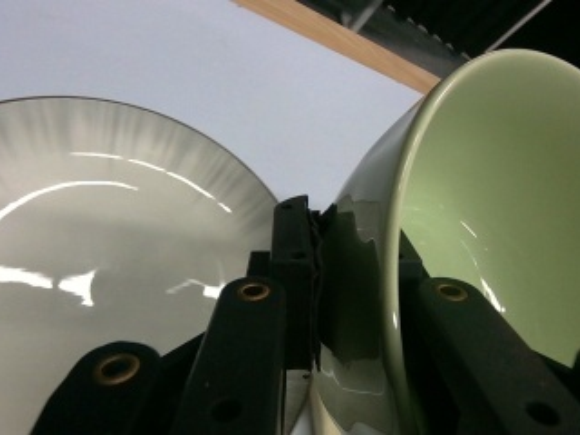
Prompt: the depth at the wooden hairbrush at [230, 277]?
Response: no wooden hairbrush visible

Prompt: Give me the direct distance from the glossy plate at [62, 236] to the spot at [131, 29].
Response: 159 mm

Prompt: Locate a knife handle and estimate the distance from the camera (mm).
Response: not in frame

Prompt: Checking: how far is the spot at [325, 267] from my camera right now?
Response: 94 mm

